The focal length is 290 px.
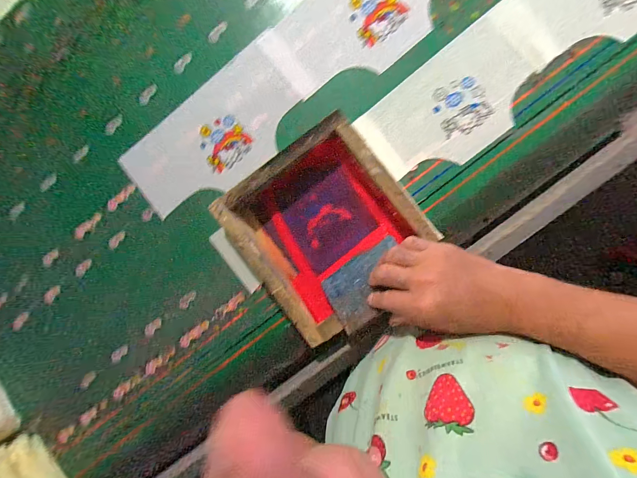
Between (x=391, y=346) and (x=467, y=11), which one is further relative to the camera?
(x=467, y=11)

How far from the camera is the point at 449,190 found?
16.58 inches

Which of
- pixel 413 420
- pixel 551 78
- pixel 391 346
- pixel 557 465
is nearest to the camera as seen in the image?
pixel 557 465

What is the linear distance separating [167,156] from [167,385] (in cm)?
37.4

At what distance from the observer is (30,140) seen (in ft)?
1.462

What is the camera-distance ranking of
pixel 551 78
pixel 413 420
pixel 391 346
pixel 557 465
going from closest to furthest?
pixel 557 465 < pixel 413 420 < pixel 391 346 < pixel 551 78

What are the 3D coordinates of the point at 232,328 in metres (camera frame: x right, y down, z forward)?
(-0.138, 0.144, 0.483)

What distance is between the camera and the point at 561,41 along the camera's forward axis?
0.391m

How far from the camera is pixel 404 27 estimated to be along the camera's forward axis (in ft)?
1.372

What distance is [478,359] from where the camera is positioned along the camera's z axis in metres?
0.282

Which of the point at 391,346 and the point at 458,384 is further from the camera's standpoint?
the point at 391,346

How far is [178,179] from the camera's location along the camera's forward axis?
0.463m

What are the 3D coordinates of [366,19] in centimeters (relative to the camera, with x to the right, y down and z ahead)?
(7.2, -32.7, 42.4)

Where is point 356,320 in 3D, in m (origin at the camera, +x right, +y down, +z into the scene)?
(0.051, 0.106, 0.383)

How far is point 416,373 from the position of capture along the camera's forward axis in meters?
0.299

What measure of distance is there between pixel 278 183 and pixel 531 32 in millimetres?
418

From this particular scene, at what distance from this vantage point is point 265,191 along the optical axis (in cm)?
43.2

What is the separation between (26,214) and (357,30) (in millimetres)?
510

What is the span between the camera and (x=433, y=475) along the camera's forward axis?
0.213 meters

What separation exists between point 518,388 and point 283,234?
331 millimetres

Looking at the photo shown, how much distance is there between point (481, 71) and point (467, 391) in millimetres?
420

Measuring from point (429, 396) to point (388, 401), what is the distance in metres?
0.040

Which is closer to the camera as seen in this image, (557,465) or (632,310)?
(557,465)
